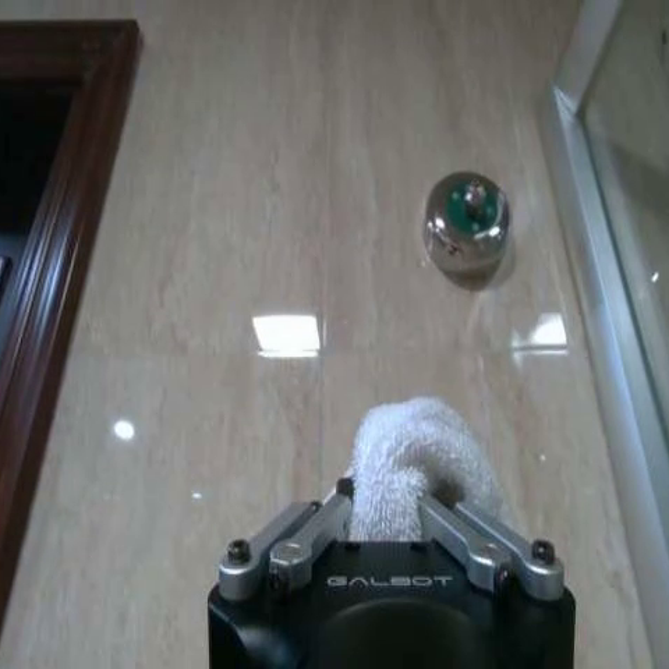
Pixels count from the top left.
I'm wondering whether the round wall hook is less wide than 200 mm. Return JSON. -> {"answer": true}
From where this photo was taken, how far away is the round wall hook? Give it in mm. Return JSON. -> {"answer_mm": 465}
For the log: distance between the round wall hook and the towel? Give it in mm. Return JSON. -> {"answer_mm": 326}
